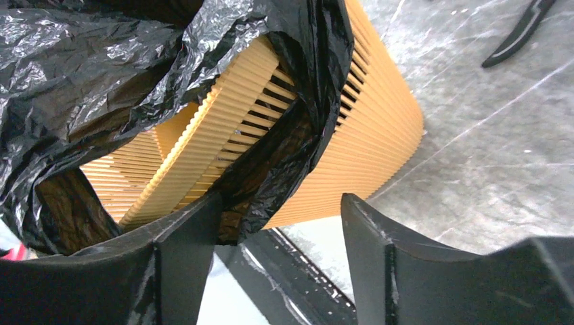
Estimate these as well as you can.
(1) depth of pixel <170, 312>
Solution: Roughly 0.089 m
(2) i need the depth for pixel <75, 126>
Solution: Roughly 0.112 m
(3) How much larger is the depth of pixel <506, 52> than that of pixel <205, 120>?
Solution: Roughly 0.192 m
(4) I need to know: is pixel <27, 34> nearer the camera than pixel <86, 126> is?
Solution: Nope
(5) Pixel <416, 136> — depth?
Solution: Roughly 0.319 m
